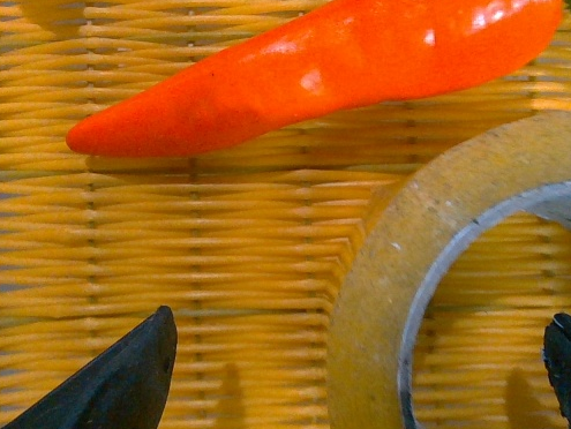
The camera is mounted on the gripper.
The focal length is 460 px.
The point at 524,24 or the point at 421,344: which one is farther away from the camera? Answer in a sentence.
Looking at the point at 524,24 and the point at 421,344, the one further back is the point at 421,344.

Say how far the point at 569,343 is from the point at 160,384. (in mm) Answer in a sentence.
The real-world distance between the point at 569,343 and the point at 160,384 is approximately 84 millimeters.

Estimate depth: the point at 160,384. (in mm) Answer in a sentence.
Measured from the camera, the point at 160,384 is 94 millimeters away.

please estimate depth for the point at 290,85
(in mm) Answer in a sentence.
From where the picture was taken, the point at 290,85 is about 120 millimeters away.

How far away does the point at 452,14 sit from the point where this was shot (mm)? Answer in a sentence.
Looking through the camera, the point at 452,14 is about 110 millimeters away.

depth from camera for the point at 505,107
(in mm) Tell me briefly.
The camera depth at the point at 505,107 is 141 millimeters.

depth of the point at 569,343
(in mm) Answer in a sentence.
Measured from the camera, the point at 569,343 is 88 millimeters away.

